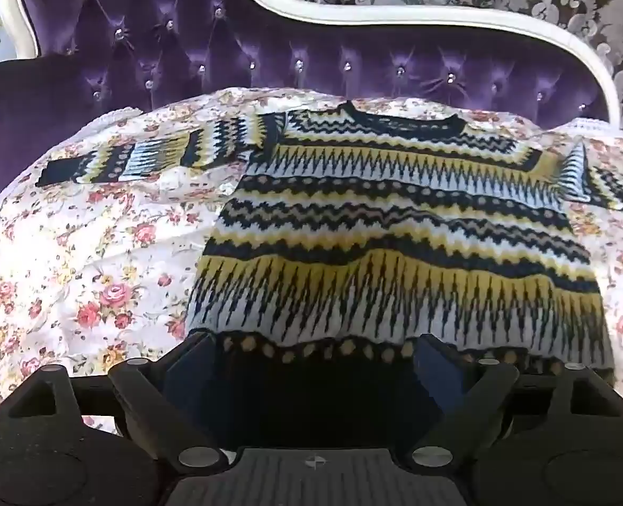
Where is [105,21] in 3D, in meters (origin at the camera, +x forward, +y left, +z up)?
(0.548, 0.373, 0.415)

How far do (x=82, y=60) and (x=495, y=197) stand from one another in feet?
2.304

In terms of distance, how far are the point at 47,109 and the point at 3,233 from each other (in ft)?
0.838

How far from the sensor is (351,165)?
1.443 feet

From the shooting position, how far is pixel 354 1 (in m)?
0.620

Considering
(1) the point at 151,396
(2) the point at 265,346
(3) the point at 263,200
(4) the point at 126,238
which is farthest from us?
(3) the point at 263,200

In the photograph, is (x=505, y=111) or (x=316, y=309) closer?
(x=316, y=309)

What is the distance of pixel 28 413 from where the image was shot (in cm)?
7.1

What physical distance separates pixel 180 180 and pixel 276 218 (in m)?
0.136

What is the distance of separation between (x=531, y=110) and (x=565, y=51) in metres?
0.144

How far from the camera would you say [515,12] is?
0.549m

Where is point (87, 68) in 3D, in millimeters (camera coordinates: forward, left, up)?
(574, 410, 334)

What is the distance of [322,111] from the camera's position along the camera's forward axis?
564 millimetres

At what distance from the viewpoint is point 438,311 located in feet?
0.901

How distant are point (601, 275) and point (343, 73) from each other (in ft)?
1.764

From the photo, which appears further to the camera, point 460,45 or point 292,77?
point 292,77

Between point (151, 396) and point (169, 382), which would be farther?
point (169, 382)

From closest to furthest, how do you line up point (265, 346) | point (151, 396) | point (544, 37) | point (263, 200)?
point (151, 396) → point (265, 346) → point (263, 200) → point (544, 37)

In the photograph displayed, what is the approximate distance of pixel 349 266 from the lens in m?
0.310

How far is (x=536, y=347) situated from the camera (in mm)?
240

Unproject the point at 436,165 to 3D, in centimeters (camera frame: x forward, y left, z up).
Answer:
(44.7, -14.9, 10.5)

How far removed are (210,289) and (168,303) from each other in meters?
0.037

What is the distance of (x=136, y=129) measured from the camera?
1.778ft
